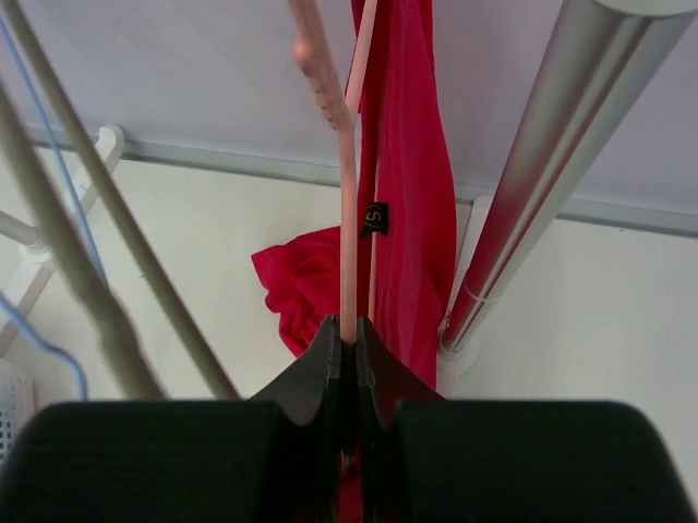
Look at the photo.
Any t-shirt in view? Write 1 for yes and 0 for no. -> 1
